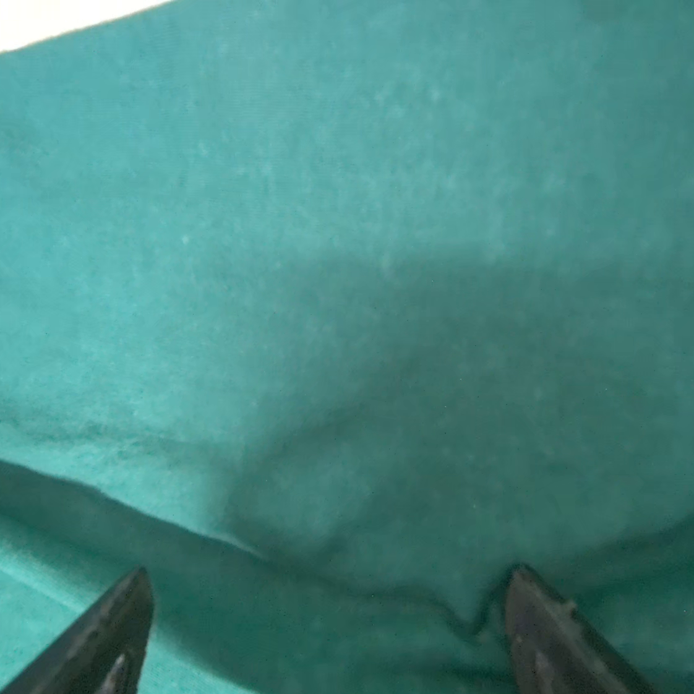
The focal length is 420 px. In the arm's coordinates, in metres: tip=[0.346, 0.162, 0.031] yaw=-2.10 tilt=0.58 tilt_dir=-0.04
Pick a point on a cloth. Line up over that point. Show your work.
Cloth: pixel (322, 307)
Going straight down, the gripper lands at: (344, 572)
Error right in the picture: about -0.004 m
Error up in the picture: about 0.066 m
Picture right, in the arm's axes = (cos(yaw), sin(yaw)) = (cos(-2.10), sin(-2.10)) = (-0.505, -0.863)
Picture up, in the arm's axes = (-sin(yaw), cos(yaw)) = (0.863, -0.505)
Move = error right * picture right + error up * picture up = -0.004 * (-0.505, -0.863) + 0.066 * (0.863, -0.505) = (0.059, -0.030) m
Target = tip + move = (0.346, 0.162) + (0.059, -0.030) = (0.405, 0.132) m
Distance to move = sqrt(0.059^2 + (-0.030)^2) = 0.066 m
Lined up already (within 0.02 m)? 0.066 >= 0.02, so no
